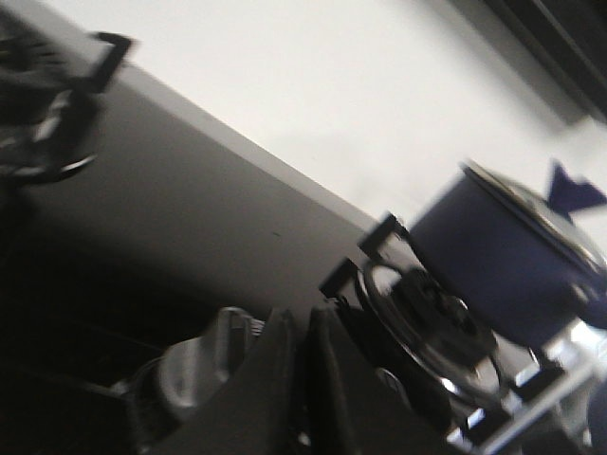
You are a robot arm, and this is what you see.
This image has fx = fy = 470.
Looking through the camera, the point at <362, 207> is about 68 centimeters away.
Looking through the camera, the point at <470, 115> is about 63 centimeters away.
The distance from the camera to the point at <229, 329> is 21 centimeters.
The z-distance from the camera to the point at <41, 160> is 27 centimeters.
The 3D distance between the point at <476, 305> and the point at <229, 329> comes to 22 centimeters.
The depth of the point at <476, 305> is 36 centimeters.
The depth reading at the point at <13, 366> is 18 centimeters.
